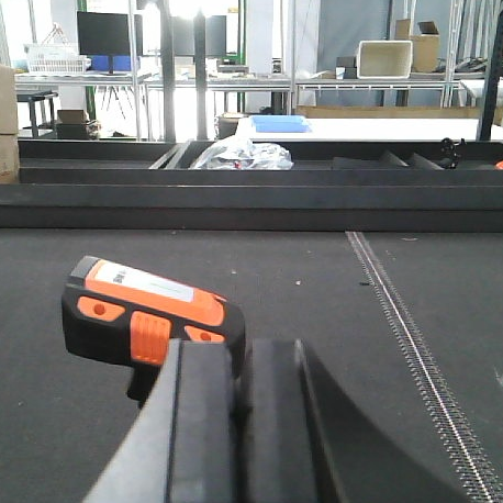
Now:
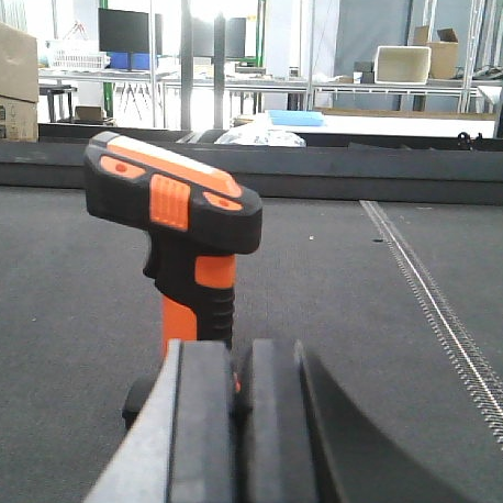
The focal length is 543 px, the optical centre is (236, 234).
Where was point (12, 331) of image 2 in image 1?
out of view
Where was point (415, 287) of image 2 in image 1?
[402, 342]
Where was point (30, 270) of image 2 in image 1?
[14, 338]
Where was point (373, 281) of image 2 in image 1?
[361, 336]
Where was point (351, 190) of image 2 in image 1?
[337, 221]
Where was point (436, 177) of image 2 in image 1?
[420, 206]
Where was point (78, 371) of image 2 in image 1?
[66, 469]
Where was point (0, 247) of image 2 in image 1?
out of view
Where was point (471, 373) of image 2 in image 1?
[460, 451]
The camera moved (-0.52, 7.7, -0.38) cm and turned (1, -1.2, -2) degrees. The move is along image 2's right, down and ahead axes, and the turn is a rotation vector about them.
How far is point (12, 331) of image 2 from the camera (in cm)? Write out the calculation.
In image 1: out of view, so can't triangulate
Depth by eye ≈ 48.3 cm
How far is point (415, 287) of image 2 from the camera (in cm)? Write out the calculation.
In image 1: (402, 342)
Lens distortion: small
Without the rotation = (402, 342) rotated by (-1, 1.2, 2) degrees = (411, 359)
Parallax in y = 359 - 287 = 72 px
Pixels from centre = 359 - 234 = 125 px
Depth = (focal length × move down - pixels from centre × move ahead) / parallax = (543 × 7.7 - 125 × (-0.38)) / 72 = (4181.1 - (-47.5)) / 72 = 4228.6 / 72 = 58.7 cm
